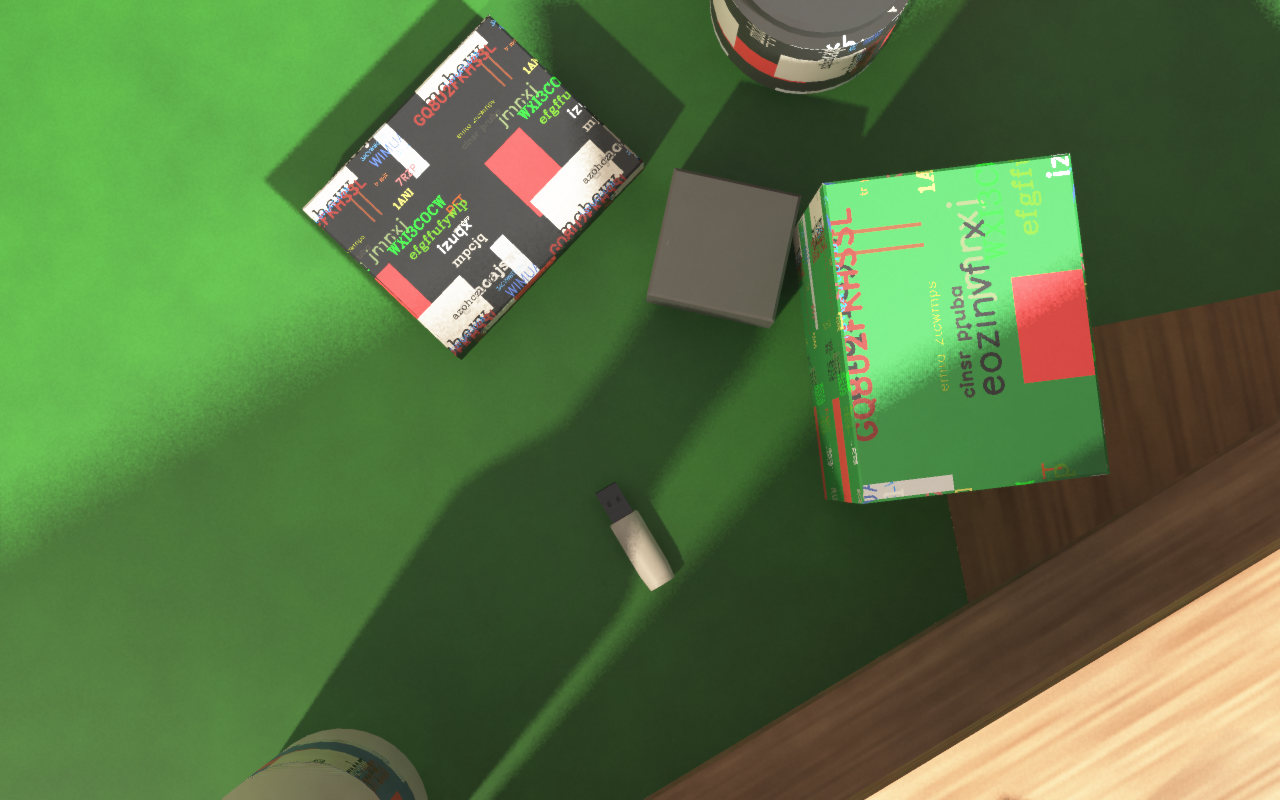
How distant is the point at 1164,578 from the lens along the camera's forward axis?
0.968 metres

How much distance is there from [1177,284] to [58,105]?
0.390 meters

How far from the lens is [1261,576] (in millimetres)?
698

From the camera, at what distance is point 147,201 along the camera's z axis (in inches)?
38.94

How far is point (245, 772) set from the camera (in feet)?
3.228

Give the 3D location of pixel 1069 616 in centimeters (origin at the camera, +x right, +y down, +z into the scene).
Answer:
(14.5, 7.3, 96.7)

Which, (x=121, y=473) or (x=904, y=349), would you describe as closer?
(x=904, y=349)

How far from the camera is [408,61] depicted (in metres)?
0.990

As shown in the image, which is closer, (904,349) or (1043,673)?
(904,349)

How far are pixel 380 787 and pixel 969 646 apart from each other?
211mm

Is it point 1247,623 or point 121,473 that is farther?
point 121,473

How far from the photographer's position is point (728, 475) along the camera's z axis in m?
0.987

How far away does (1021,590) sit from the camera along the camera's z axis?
967 mm

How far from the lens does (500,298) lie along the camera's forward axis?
3.150 feet

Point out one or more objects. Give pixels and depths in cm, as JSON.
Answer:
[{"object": "box", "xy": [949, 331], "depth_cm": 82.0}, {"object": "plug", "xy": [635, 538], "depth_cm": 97.6}]

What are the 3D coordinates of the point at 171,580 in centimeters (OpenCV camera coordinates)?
(-16.1, 6.2, 98.6)

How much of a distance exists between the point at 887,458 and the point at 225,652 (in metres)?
0.278

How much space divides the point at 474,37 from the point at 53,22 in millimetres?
150
